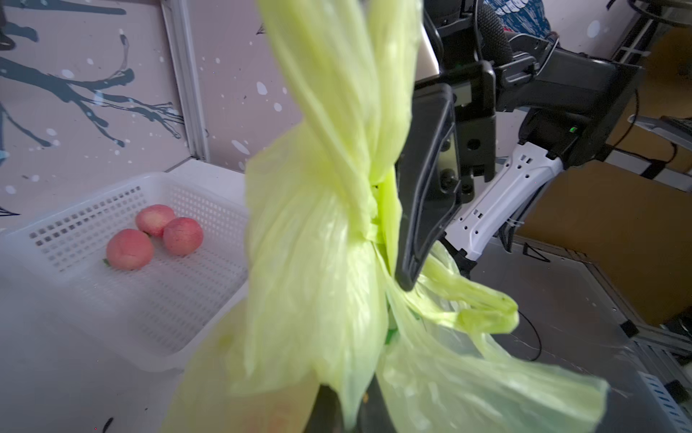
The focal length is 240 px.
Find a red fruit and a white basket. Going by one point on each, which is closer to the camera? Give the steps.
Red fruit: pixel (183, 235), depth ≈ 46.0 cm
White basket: pixel (152, 310), depth ≈ 40.0 cm
Comparison: 40.0 < 46.0
Closer: white basket
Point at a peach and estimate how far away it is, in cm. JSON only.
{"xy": [131, 247], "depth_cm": 41.8}
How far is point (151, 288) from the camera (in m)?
0.428
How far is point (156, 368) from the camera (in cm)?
26.2
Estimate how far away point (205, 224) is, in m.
0.514
